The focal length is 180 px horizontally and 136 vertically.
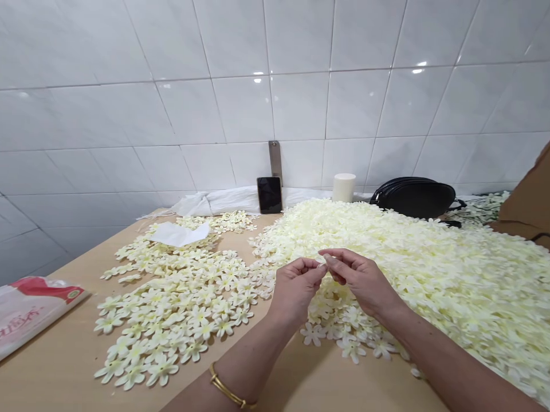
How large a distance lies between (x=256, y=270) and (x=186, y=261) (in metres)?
0.147

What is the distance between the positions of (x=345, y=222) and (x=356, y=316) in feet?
0.715

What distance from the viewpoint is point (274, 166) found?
1.956 ft

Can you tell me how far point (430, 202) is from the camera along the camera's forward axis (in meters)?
0.483

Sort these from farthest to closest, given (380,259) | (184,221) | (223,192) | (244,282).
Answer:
(223,192) → (184,221) → (244,282) → (380,259)

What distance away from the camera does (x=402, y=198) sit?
47.7 centimetres

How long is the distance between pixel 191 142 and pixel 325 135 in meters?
0.412

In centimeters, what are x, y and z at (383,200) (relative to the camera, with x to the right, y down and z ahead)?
(29.7, -2.0, 47.5)

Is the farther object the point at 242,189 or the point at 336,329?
the point at 242,189

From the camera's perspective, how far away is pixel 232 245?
1.522ft

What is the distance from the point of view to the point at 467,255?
0.276m

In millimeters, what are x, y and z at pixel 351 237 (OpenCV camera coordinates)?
(148, 80, 337)

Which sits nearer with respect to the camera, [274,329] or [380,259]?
[274,329]

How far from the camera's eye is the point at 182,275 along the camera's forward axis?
0.355 metres

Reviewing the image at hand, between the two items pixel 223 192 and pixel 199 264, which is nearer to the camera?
pixel 199 264

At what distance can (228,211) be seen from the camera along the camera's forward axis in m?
0.619

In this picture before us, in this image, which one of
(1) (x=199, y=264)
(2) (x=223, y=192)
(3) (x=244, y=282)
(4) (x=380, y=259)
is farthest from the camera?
(2) (x=223, y=192)

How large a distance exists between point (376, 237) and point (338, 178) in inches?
10.41

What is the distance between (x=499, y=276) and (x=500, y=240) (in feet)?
0.701

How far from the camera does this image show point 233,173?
625mm

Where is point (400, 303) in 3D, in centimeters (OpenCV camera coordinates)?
(14.2, 14.8, 19.4)

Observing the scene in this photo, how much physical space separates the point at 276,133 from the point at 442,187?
1.684 ft

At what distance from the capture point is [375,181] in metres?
0.597
